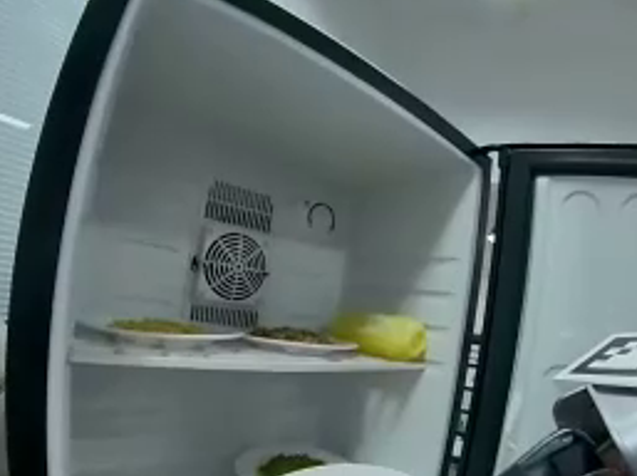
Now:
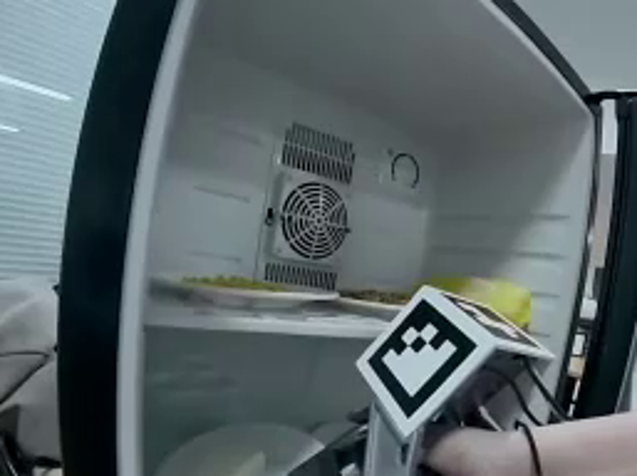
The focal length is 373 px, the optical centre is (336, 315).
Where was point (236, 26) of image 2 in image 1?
[158, 104]
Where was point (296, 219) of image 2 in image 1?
[217, 266]
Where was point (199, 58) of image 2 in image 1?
[130, 128]
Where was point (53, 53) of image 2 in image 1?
[14, 81]
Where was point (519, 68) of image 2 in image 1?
[401, 133]
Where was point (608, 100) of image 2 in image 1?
[493, 152]
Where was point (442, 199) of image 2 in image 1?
[356, 242]
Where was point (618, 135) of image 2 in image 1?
[499, 184]
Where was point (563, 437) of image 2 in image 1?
moved
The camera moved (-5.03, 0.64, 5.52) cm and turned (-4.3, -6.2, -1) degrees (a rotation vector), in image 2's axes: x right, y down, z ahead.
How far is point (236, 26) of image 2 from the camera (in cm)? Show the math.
Match in image 1: (158, 104)
Lens distortion: too large to triangulate
Depth by eye: about 24.6 cm
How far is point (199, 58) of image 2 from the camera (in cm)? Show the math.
Match in image 1: (130, 128)
Lens distortion: too large to triangulate
Depth by eye: about 28.0 cm
